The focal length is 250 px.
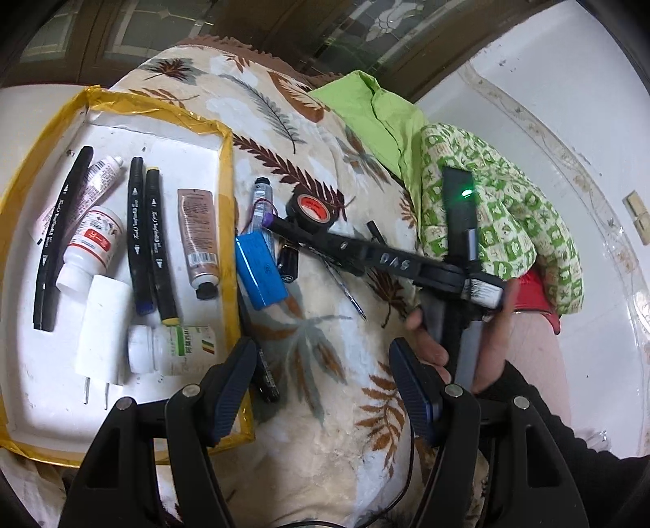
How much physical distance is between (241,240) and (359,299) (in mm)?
159

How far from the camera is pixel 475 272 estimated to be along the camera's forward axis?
0.522 feet

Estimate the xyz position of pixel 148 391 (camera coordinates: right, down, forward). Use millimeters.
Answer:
(-116, 78, 123)

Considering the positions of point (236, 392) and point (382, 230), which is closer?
point (236, 392)

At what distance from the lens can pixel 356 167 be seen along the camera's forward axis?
43.3cm

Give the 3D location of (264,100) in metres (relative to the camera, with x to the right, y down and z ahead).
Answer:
(-0.107, -0.322, 0.372)

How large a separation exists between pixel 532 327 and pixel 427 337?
15.99 inches

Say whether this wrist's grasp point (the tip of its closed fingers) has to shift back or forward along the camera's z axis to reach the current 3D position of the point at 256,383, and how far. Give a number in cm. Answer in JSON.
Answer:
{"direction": "forward", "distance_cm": 4.8}

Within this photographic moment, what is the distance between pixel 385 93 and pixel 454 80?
69.3cm

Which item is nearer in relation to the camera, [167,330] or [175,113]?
[167,330]

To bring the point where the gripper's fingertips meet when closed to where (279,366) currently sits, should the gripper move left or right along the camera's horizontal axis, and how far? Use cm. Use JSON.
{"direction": "left", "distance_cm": 3.6}

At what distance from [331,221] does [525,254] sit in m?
0.377

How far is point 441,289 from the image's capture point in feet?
0.536

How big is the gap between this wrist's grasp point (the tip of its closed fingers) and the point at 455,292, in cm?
10.4

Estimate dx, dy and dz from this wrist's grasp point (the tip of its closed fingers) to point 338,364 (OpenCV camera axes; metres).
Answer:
(0.016, 0.056, 0.109)

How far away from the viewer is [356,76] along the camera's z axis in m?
0.535

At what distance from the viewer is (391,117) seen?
1.794 ft

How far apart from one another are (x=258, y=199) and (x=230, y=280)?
0.355ft

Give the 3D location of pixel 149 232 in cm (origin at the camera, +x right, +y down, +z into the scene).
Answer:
(-13.1, -3.1, 15.5)

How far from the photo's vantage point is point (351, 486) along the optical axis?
16.1 cm

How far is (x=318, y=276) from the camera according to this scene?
274 millimetres

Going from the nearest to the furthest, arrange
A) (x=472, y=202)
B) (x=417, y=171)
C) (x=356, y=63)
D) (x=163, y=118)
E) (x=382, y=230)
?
(x=472, y=202) → (x=163, y=118) → (x=382, y=230) → (x=417, y=171) → (x=356, y=63)

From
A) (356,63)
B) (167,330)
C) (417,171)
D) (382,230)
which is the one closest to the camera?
(167,330)

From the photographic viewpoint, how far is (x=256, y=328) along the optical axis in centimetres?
20.4

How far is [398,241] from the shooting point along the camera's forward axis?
0.430m

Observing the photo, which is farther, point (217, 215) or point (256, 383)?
point (217, 215)

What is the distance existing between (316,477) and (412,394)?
157mm
